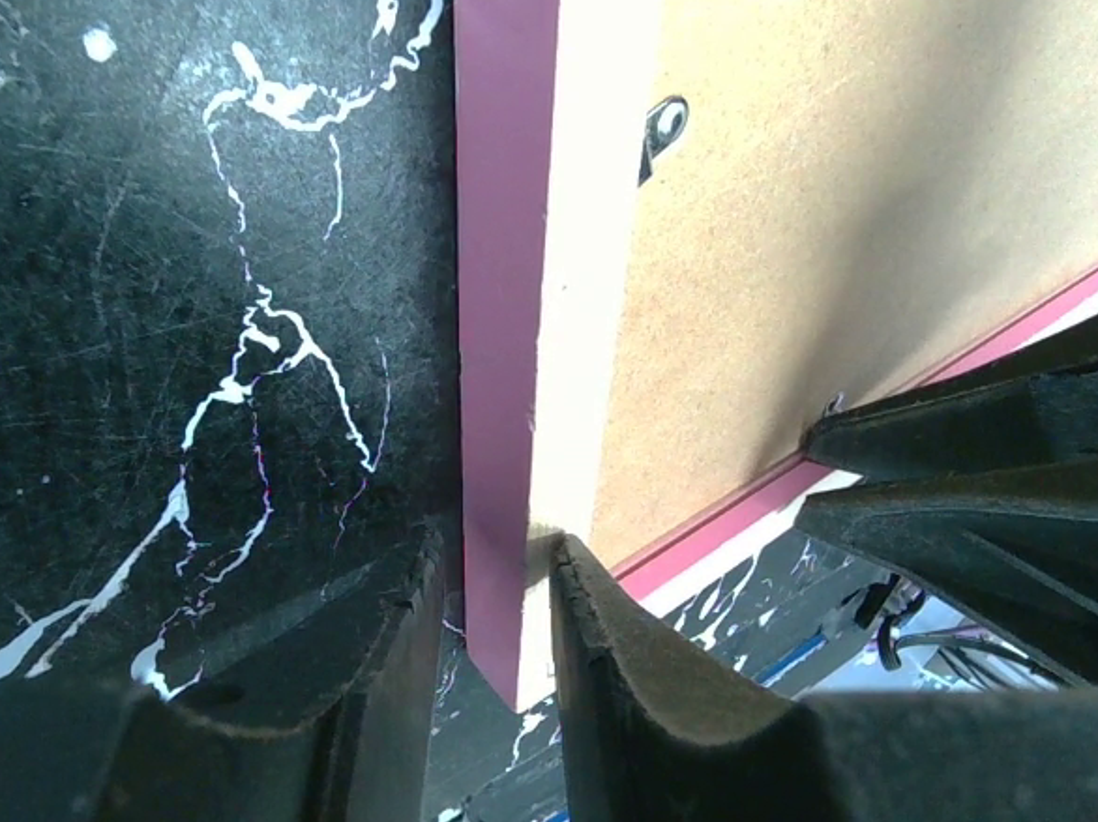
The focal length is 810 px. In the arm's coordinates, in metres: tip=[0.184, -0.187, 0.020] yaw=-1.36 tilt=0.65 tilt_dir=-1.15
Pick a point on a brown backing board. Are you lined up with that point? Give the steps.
Brown backing board: at (930, 156)
Where the gripper would land, going straight down: (491, 540)
Gap right in the image ≈ 0.116 m
Gap up in the image ≈ 0.044 m
Image right, in the arm's axes = (cos(yaw), sin(yaw)) = (cos(-1.36), sin(-1.36)) = (0.209, -0.978)
Image up, in the arm's axes = (-sin(yaw), cos(yaw)) = (0.978, 0.209)
Move = gap right * image right + gap up * image up = 0.116 * (0.209, -0.978) + 0.044 * (0.978, 0.209) = (0.067, -0.104) m
Target = tip + move = (0.184, -0.187) + (0.067, -0.104) = (0.251, -0.291) m
Length of the move = sqrt(0.067^2 + (-0.104)^2) = 0.124 m
Lined up (within 0.02 m)? 0.124 >= 0.02, so no
